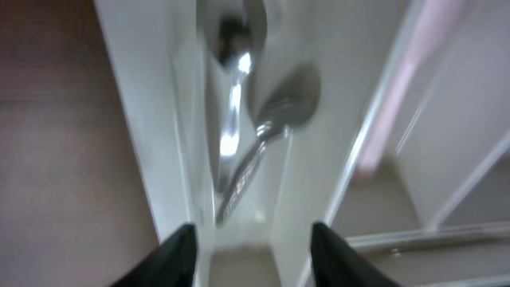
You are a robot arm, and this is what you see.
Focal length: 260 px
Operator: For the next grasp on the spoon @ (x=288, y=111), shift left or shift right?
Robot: right
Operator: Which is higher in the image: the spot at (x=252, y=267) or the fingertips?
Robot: the fingertips
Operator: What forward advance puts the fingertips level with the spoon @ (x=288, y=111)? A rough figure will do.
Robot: 7 centimetres
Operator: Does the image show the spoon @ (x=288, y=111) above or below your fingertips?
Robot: above
